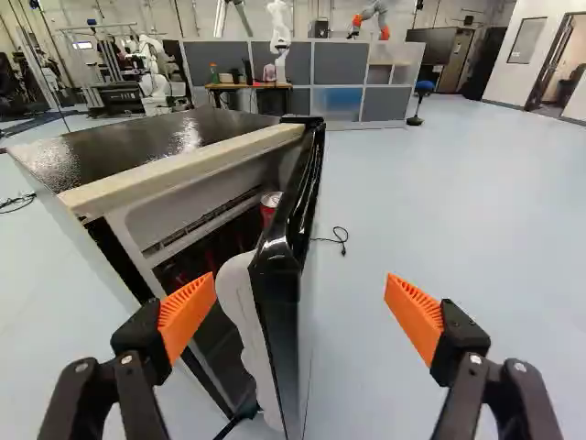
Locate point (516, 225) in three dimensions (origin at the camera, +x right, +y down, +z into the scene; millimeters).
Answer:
(1590, -38, 1593)

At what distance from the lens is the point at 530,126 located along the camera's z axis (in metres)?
4.25

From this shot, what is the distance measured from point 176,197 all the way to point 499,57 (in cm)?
851.4

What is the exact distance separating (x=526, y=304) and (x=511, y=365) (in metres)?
1.41

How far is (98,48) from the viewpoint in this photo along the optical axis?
4483 millimetres

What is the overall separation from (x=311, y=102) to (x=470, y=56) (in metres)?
6.44

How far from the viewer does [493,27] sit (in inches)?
221.06

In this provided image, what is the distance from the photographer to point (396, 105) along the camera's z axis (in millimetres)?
3678

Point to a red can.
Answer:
(271, 203)

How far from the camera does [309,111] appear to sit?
136.62 inches

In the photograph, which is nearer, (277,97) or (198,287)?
(198,287)

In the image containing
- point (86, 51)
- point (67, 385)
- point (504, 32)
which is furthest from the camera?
point (504, 32)

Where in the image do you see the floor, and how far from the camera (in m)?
(439,212), 1.724 m

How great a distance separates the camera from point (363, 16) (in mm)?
3055

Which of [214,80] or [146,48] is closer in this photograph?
[146,48]

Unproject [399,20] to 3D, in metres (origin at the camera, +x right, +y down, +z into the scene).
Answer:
(2.666, -5.769, 5.850)

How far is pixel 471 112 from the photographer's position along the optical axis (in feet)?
17.51

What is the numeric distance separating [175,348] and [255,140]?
1.160 feet

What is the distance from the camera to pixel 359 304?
3.406ft
